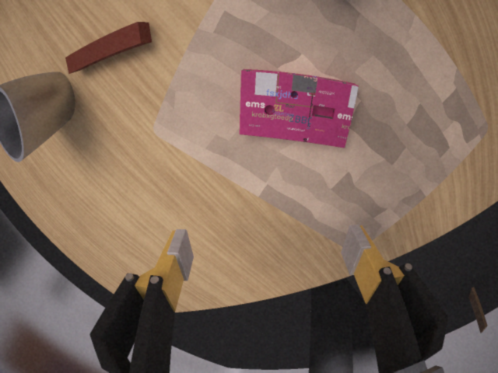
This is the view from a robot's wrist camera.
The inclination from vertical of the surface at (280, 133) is 90 degrees.
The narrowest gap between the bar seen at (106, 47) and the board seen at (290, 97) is 84 mm.
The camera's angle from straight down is 36 degrees.
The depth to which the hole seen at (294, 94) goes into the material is 7 mm.
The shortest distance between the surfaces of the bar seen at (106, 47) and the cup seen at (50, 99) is 21 mm.
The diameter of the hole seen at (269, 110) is 8 mm.
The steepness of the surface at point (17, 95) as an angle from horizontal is 88 degrees.
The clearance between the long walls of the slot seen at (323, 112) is 9 mm.
